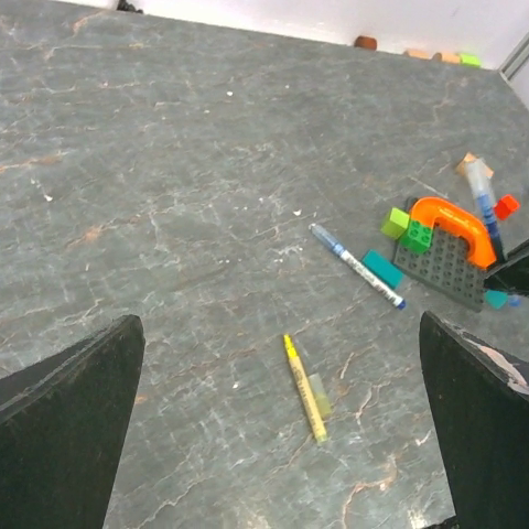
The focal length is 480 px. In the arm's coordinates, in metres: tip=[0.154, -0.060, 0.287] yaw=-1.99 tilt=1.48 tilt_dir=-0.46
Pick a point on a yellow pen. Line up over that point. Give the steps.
Yellow pen: pixel (306, 393)
Spot straight below the gripper: (158, 480)
Gap right in the picture ≈ 0.123 m
Gap up in the picture ≈ 0.079 m
Picture right, in the arm's axes = (cos(yaw), sin(yaw)) = (cos(-1.99), sin(-1.99)) = (-0.407, -0.913)
Picture up, in the arm's axes = (-sin(yaw), cos(yaw)) = (0.913, -0.407)
Move = gap right * picture right + gap up * picture up = 0.123 * (-0.407, -0.913) + 0.079 * (0.913, -0.407) = (0.022, -0.144) m
Target = tip + move = (0.154, -0.060) + (0.022, -0.144) = (0.176, -0.204) m
Length of the move = sqrt(0.022^2 + (-0.144)^2) = 0.146 m
Lined up before the move (within 0.02 m)? 0.146 >= 0.02, so no
